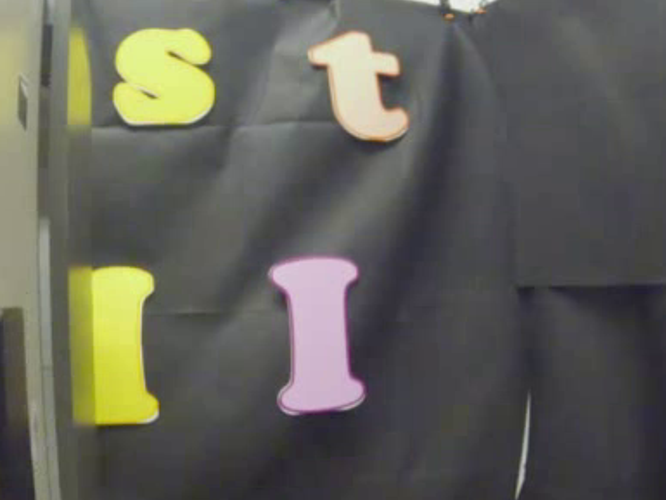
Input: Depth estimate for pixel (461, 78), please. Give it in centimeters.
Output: Close to 108.6 centimeters.
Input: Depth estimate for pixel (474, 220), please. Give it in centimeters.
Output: Close to 102.0 centimeters.
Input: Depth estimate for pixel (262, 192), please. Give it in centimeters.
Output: Close to 92.9 centimeters.
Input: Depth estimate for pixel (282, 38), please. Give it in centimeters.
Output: Close to 100.7 centimeters.
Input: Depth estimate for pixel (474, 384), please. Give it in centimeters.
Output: Close to 96.5 centimeters.
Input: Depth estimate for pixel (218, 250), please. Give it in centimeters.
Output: Close to 89.4 centimeters.
